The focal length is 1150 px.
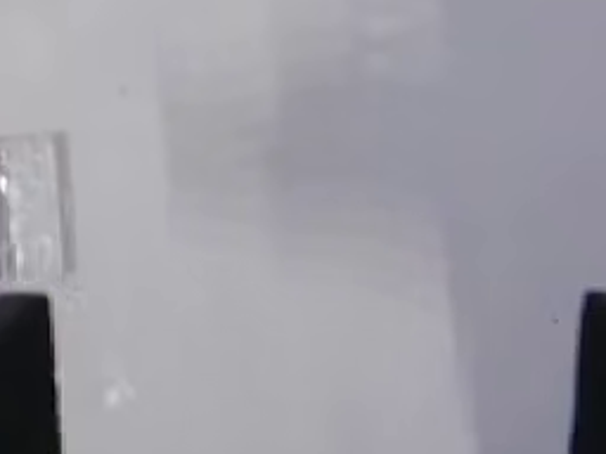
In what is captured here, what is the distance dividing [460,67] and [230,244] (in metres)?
0.078

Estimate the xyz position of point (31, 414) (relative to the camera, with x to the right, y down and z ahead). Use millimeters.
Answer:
(-26, 18, 113)

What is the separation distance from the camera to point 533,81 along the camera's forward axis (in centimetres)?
30.9

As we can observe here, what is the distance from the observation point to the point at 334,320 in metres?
0.316

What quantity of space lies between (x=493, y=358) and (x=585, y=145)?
64 millimetres

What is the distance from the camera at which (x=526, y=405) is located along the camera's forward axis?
0.326 metres

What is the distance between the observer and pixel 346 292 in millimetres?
315

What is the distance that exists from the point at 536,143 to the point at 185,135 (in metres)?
0.095

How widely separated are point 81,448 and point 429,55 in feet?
0.459

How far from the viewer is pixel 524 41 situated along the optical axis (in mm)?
307

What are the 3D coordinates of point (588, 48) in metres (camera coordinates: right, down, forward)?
(0.077, -0.048, 0.308)

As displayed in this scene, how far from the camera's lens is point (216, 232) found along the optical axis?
0.309 m

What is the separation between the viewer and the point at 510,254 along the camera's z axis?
0.317 m

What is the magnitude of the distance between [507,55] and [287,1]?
61 mm

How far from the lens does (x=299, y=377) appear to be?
318 mm

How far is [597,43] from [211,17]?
10.4 centimetres

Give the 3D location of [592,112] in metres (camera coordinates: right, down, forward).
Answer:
(0.079, -0.031, 0.312)

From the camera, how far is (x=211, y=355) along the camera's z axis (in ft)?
1.032
